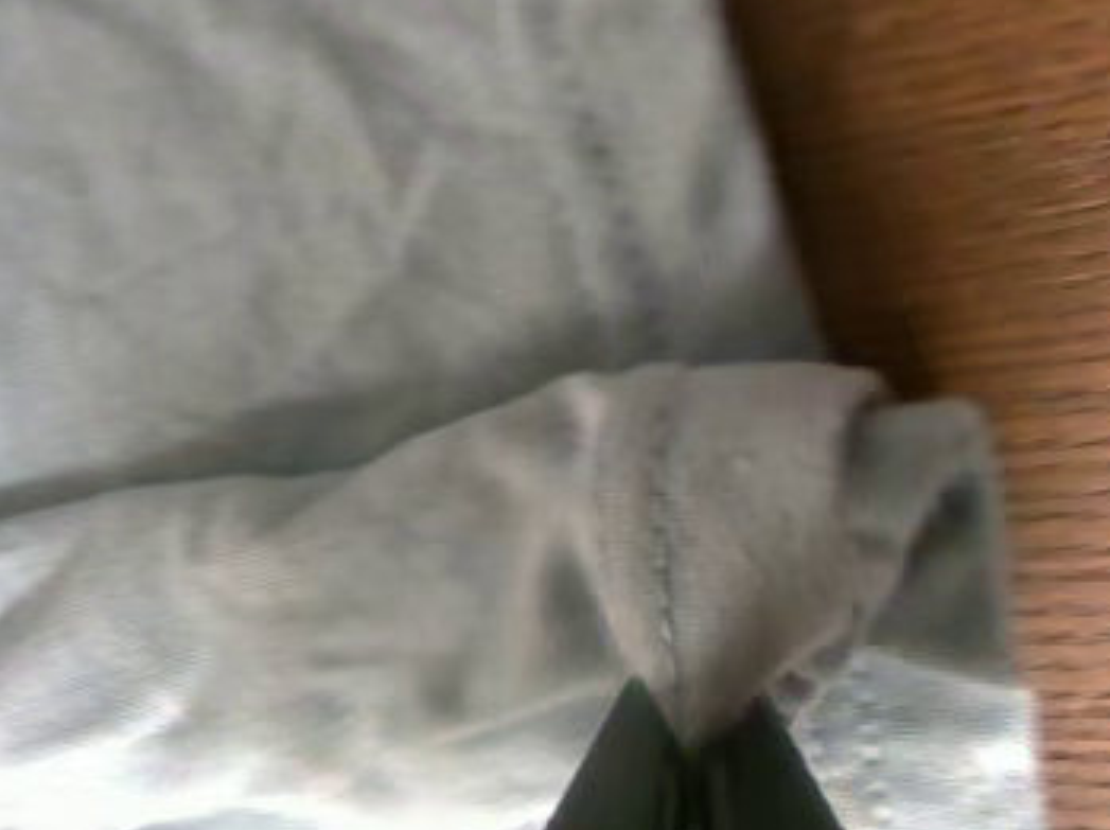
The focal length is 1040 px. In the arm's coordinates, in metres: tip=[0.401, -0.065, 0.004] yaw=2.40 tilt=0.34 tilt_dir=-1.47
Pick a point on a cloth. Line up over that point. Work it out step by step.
Cloth: pixel (230, 221)
Spot straight below the gripper: (724, 654)
Error right in the image ≈ -0.056 m
Error up in the image ≈ 0.044 m
Image right, in the arm's axes = (cos(yaw), sin(yaw)) = (cos(2.40), sin(2.40)) = (-0.737, 0.675)
Image up, in the arm's axes = (-sin(yaw), cos(yaw)) = (-0.675, -0.737)
Move = error right * image right + error up * image up = -0.056 * (-0.737, 0.675) + 0.044 * (-0.675, -0.737) = (0.012, -0.070) m
Goal = tip + move = (0.401, -0.065) + (0.012, -0.070) = (0.413, -0.135) m
Length of the move = sqrt(0.012^2 + (-0.070)^2) = 0.071 m
Lined up to begin with (within 0.02 m)? 0.071 >= 0.02, so no
